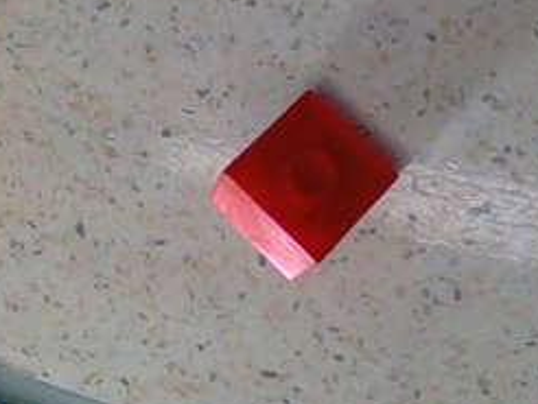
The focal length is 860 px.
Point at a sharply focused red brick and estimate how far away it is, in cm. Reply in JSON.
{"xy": [305, 182], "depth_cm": 20.8}
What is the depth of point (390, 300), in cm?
23.2
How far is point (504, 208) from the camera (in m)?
0.212
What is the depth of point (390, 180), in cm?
21.3
